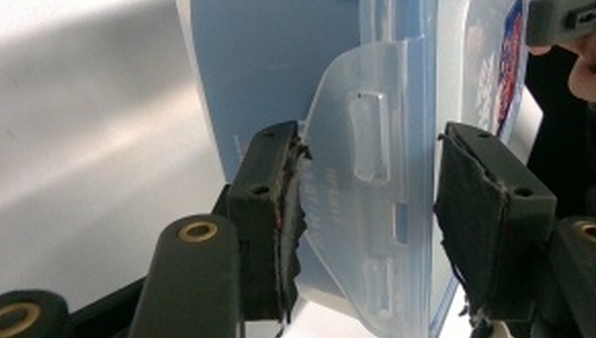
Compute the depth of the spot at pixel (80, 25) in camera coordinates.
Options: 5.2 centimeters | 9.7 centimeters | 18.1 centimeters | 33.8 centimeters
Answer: 18.1 centimeters
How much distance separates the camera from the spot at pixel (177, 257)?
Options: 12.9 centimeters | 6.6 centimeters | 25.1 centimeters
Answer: 6.6 centimeters
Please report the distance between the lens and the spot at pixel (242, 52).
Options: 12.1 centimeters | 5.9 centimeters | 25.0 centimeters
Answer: 12.1 centimeters
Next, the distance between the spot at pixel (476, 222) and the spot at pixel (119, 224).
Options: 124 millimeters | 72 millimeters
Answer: 124 millimeters
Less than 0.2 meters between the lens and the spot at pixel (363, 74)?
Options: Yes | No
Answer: Yes
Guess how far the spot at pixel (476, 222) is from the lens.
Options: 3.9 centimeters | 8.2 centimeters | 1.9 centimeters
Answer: 8.2 centimeters
